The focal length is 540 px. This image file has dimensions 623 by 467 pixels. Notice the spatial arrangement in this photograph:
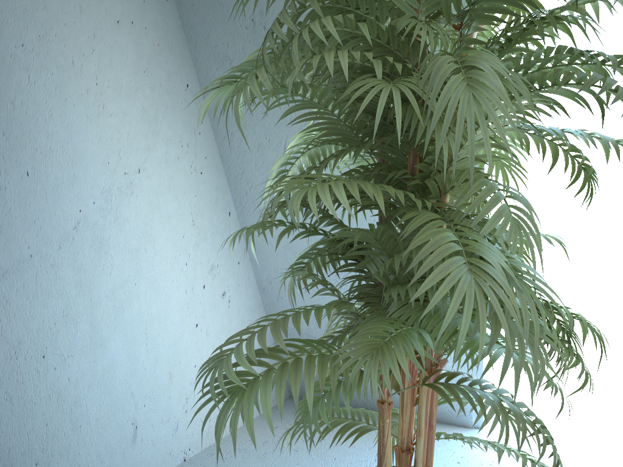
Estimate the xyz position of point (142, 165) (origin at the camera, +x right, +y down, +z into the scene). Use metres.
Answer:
(-0.60, -0.24, 1.91)

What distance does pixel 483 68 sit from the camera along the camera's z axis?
699mm

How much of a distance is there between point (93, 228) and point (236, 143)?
2.65 ft

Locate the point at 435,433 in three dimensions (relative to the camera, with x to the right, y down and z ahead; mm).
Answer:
(285, 459, 1236)

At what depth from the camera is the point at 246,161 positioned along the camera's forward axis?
7.74ft

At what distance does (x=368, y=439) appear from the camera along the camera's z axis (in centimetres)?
262

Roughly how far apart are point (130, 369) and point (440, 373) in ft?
3.90

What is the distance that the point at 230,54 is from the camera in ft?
6.85

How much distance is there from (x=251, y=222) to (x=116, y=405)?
103 centimetres

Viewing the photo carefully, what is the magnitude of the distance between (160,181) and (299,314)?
1249mm

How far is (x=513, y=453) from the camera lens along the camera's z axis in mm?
2533

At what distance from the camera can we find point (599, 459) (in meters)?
2.53

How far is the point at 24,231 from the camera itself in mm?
1464

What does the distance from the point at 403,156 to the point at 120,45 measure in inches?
44.3

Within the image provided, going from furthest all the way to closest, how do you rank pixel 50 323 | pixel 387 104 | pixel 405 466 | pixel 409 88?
1. pixel 50 323
2. pixel 405 466
3. pixel 387 104
4. pixel 409 88

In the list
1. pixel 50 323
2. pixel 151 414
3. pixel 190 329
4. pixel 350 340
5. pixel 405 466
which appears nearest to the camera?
pixel 350 340

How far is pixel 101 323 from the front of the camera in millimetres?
1755

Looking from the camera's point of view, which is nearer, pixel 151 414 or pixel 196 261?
pixel 151 414

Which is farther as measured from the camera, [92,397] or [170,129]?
[170,129]

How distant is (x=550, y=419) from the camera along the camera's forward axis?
296 cm

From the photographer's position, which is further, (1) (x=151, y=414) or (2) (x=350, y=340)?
(1) (x=151, y=414)

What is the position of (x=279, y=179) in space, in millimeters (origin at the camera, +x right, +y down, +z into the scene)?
(-70, -118, 1180)

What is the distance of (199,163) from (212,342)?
0.79 metres
